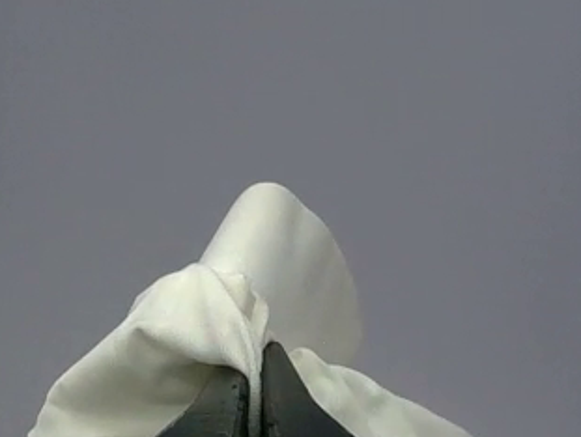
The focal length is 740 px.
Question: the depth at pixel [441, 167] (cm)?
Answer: 62.9 cm

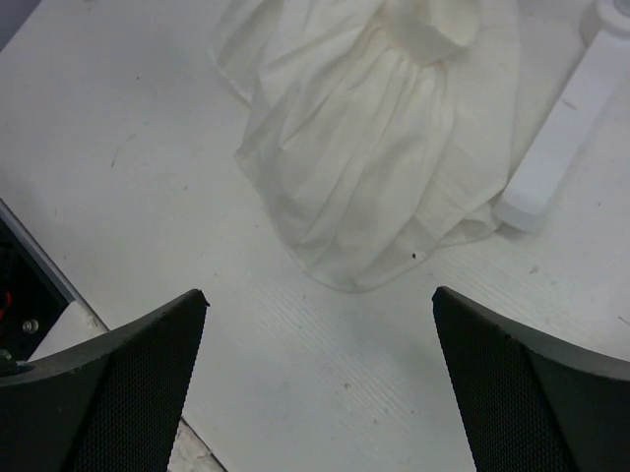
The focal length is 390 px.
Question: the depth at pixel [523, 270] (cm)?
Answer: 27.7 cm

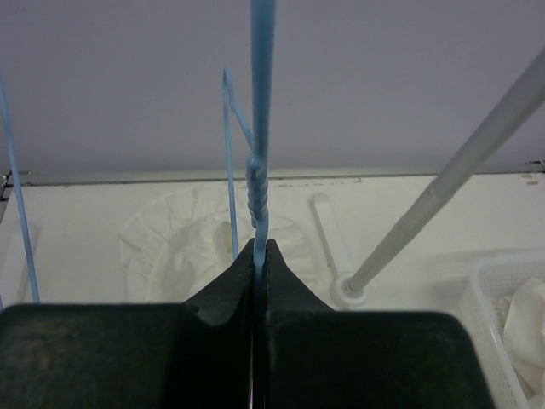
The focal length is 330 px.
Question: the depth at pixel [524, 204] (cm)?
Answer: 69.4 cm

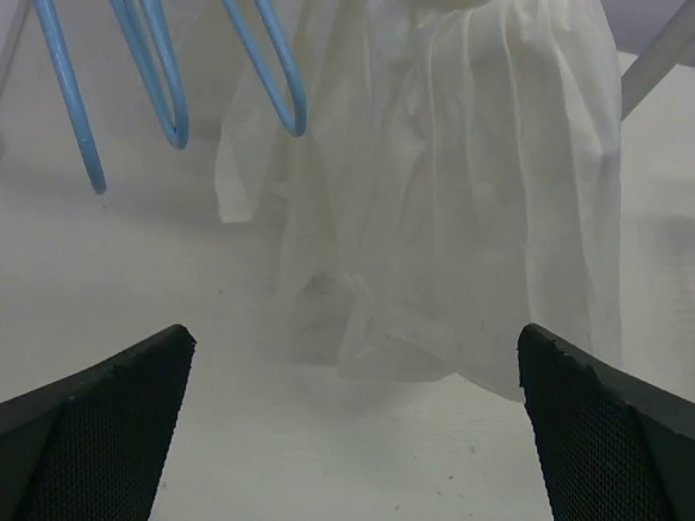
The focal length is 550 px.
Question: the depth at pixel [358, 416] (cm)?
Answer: 43.8 cm

